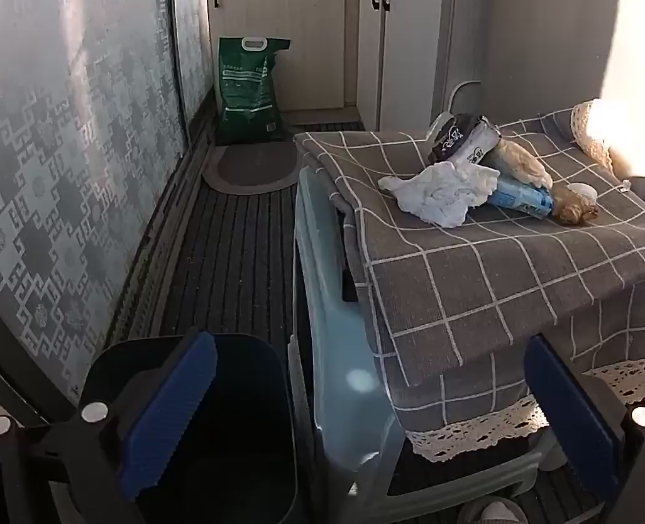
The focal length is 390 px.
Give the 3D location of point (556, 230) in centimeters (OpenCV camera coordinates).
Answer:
(17.0, -2.0, 24.4)

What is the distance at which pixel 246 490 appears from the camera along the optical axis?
502 millimetres

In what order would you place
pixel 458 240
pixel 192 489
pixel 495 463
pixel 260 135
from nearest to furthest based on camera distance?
1. pixel 458 240
2. pixel 495 463
3. pixel 192 489
4. pixel 260 135

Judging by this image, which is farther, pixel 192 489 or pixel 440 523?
pixel 192 489

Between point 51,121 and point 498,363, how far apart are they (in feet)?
1.909

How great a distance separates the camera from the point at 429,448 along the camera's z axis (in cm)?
23.4

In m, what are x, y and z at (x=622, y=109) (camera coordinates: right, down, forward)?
(0.303, -0.150, 0.282)

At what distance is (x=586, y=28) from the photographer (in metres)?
0.296

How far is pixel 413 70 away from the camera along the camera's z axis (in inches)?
29.50

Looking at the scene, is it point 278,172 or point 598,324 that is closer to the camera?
point 598,324

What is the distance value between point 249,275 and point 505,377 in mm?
732

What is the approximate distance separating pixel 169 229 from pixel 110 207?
0.940 feet

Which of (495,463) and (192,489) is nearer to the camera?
(495,463)

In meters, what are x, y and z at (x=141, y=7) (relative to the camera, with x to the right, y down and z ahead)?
(-0.428, -0.546, 0.655)

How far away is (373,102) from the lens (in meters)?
1.162

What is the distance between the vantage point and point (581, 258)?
8.32 inches

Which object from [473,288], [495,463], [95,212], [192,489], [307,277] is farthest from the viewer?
[95,212]

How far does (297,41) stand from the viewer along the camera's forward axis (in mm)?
1316

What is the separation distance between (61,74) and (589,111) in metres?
0.682

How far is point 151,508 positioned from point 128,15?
85.8 cm

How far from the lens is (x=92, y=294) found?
538mm

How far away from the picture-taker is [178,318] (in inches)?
31.06

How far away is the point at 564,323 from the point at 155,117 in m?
0.933
